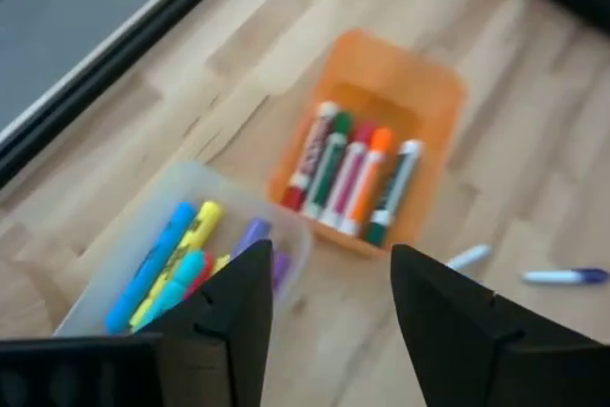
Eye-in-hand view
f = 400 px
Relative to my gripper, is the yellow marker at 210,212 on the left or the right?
left
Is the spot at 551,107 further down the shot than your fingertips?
No.
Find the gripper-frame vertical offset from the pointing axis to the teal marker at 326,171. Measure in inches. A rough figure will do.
Go 2 inches down.
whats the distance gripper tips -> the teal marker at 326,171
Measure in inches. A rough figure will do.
Approximately 10 inches.
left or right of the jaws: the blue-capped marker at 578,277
Hmm, right.
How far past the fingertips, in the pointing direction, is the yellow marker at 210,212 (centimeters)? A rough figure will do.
22 centimeters from the fingertips.
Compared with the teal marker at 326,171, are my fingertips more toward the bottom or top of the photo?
The fingertips are nearer the bottom of the photo than the teal marker at 326,171.
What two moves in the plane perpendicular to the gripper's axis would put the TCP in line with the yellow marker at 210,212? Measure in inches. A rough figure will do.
Go 4 inches left and 3 inches down.
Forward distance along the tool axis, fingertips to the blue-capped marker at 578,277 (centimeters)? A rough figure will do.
Estimated 23 centimeters.
